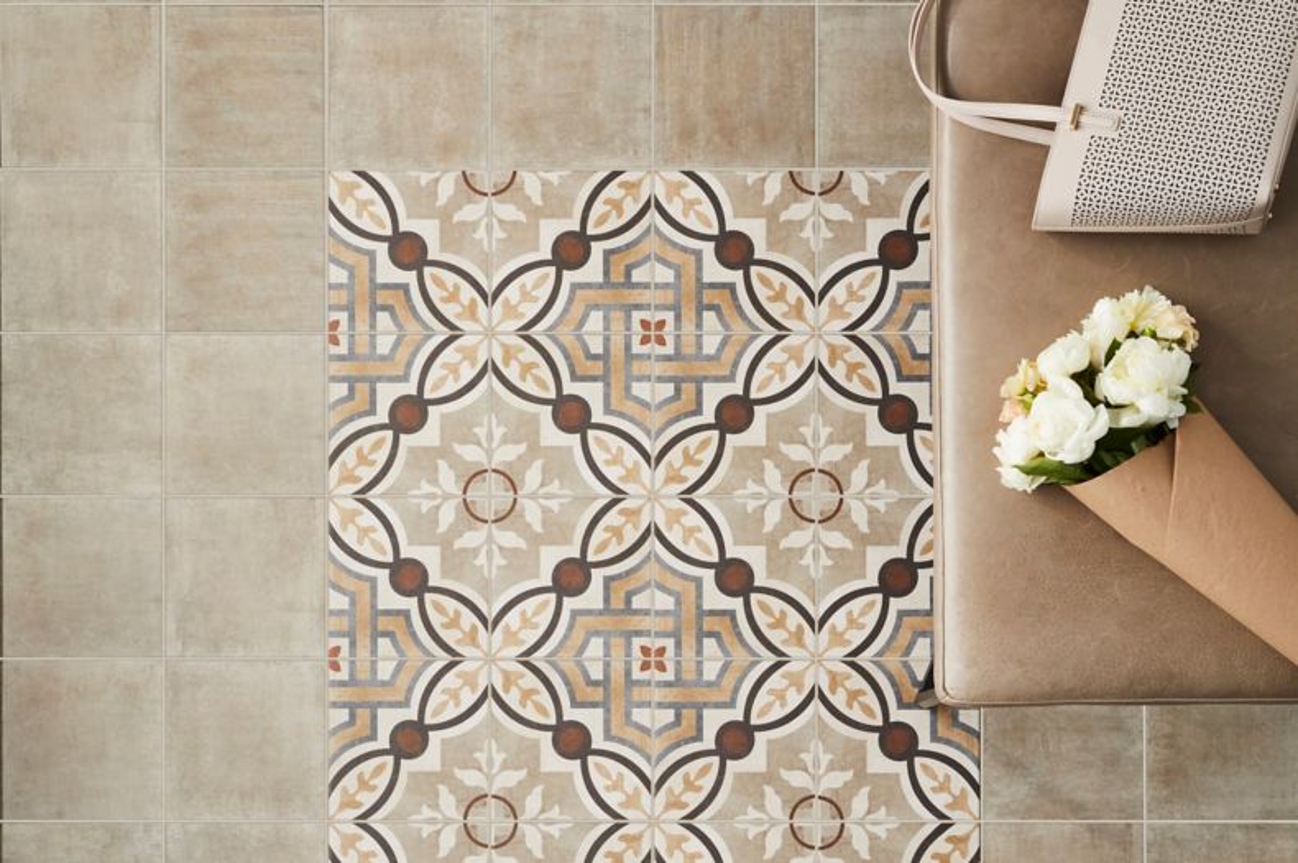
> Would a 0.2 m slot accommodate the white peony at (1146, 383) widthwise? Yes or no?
Yes.
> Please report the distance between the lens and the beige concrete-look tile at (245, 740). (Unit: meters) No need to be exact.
1.6 m.
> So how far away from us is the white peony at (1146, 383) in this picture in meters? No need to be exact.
1.2 m.
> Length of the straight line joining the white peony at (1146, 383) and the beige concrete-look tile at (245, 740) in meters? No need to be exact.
1.1 m.
